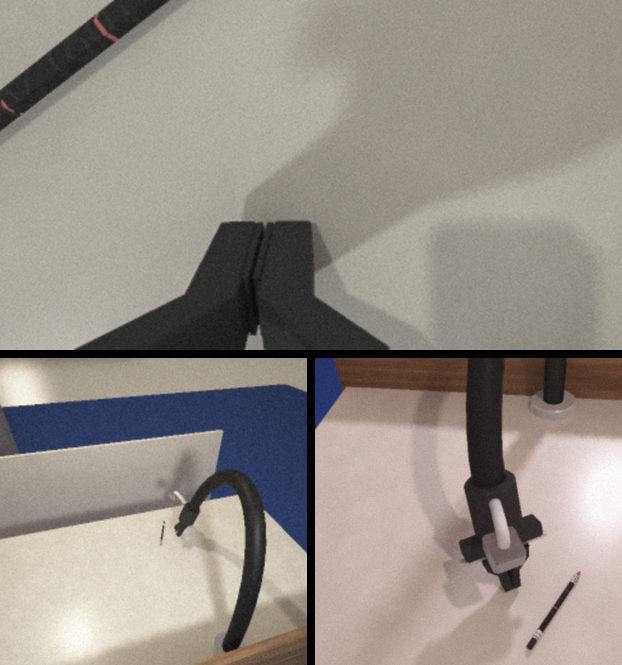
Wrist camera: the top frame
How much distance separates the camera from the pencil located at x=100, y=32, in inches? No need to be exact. The depth is 6 in.
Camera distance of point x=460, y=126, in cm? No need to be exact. Maybe 14 cm.
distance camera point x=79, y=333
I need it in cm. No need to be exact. Depth: 17 cm.
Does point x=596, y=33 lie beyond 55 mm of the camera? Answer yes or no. Yes.
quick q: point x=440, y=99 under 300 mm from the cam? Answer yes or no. Yes.
